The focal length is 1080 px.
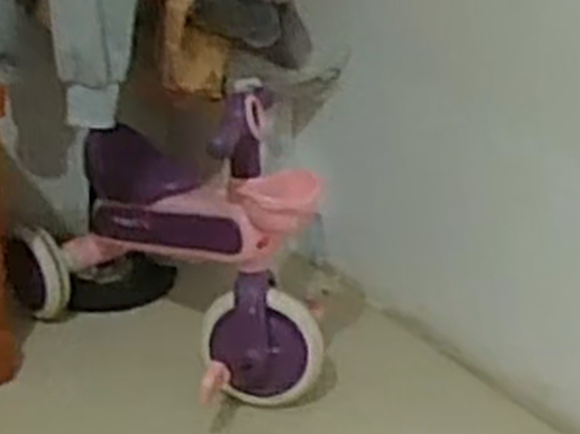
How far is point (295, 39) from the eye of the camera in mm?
2219

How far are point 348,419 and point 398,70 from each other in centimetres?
63.4

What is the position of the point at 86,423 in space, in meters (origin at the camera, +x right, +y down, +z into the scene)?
(-0.343, 0.347, 1.820)

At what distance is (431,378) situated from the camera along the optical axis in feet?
6.709

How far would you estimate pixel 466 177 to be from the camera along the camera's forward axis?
5.657ft

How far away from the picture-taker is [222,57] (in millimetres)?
2032

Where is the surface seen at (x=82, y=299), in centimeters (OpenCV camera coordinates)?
(-41.5, 16.4, 215.2)

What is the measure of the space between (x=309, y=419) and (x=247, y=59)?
27.72 inches

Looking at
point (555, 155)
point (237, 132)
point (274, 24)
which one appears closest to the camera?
point (555, 155)

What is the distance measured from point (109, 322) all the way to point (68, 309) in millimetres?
83

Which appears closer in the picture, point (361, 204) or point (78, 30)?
point (78, 30)

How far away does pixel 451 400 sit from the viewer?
204.4 cm

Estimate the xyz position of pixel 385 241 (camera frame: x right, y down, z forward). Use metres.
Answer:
(0.175, 0.044, 2.004)

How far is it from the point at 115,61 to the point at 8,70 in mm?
473

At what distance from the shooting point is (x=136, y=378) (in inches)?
76.22

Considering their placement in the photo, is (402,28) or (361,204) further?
(361,204)

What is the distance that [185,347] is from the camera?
80.62 inches

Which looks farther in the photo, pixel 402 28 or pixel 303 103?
pixel 303 103

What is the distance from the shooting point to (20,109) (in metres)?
2.214

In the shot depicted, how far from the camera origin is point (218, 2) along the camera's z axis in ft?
6.385

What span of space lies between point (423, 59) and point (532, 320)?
441 mm

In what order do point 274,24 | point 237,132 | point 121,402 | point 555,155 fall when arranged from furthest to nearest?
point 274,24 > point 121,402 > point 237,132 > point 555,155

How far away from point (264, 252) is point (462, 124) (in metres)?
0.370
